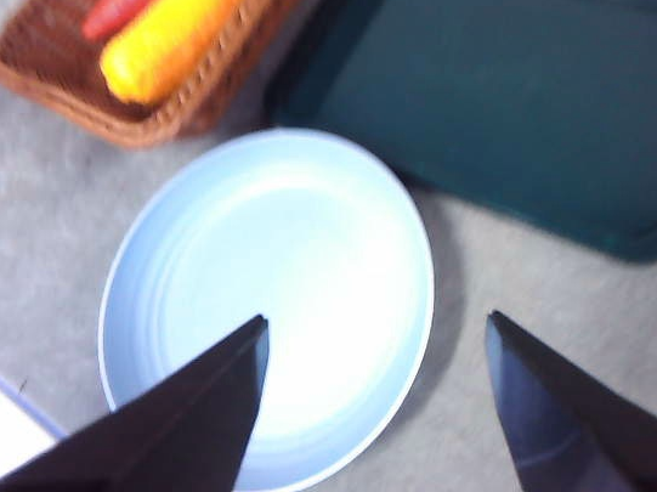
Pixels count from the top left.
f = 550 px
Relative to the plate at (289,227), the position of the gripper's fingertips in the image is lower.
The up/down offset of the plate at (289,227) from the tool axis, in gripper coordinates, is 2.7 inches down.
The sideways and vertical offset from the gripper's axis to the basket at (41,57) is 9.7 inches left and 0.9 inches up.
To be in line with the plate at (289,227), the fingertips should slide 2.1 inches left.
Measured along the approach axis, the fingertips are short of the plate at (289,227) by 8.1 inches.
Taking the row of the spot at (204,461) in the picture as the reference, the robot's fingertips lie above it.
